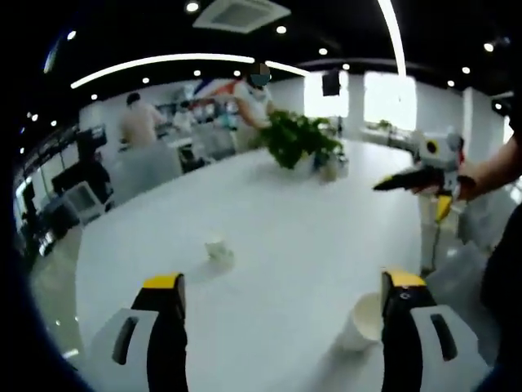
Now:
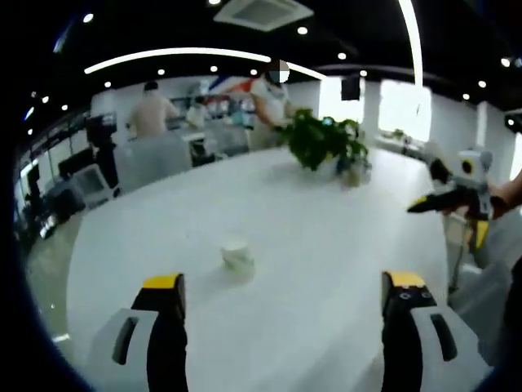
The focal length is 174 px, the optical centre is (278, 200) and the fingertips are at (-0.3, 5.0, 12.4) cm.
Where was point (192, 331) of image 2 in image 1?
[190, 331]
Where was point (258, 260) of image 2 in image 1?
[241, 256]
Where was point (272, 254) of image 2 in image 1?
[253, 249]
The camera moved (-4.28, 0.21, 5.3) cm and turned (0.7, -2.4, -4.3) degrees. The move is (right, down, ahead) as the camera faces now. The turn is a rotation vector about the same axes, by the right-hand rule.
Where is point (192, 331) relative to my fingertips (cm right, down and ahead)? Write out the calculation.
Match in image 1: (190, 331)
Lens distortion: too large to triangulate
Estimated depth ≈ 19.1 cm
Right of the camera ≈ -13.9 cm
Down from the camera ≈ 20.9 cm
From the fingertips = (right, down, depth) - fingertips = (-13.9, 20.9, 19.1) - (-0.3, 5.0, 12.4) = (-13.6, 15.9, 6.7) cm
Between the fingers? no
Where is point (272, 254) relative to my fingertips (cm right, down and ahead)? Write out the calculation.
Match in image 1: (253, 249)
Lens distortion: too large to triangulate
Estimated depth ≈ 36.3 cm
Right of the camera ≈ -1.3 cm
Down from the camera ≈ 11.6 cm
From the fingertips = (right, down, depth) - fingertips = (-1.3, 11.6, 36.3) - (-0.3, 5.0, 12.4) = (-1.0, 6.6, 23.9) cm
Between the fingers? no
